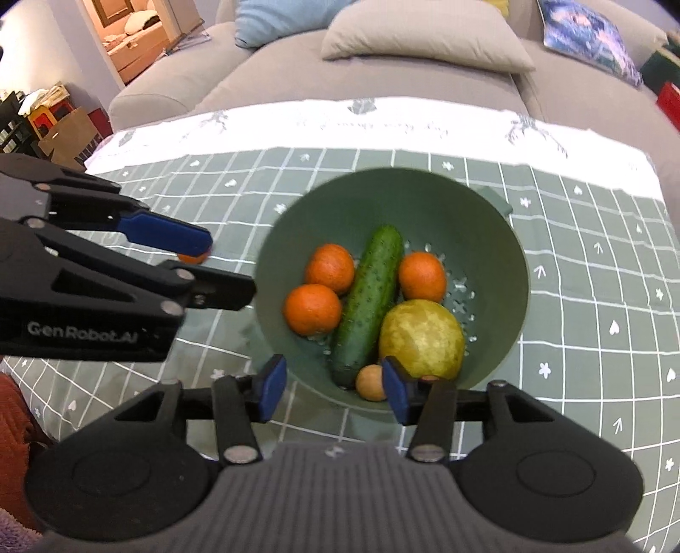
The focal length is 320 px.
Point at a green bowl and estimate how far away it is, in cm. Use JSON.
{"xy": [442, 218], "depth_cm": 27.0}
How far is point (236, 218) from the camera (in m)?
0.371
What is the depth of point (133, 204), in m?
0.138
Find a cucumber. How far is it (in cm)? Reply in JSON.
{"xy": [374, 289], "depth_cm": 25.4}
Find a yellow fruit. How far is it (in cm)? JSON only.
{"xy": [419, 331], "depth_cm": 20.5}
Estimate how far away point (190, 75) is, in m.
0.645
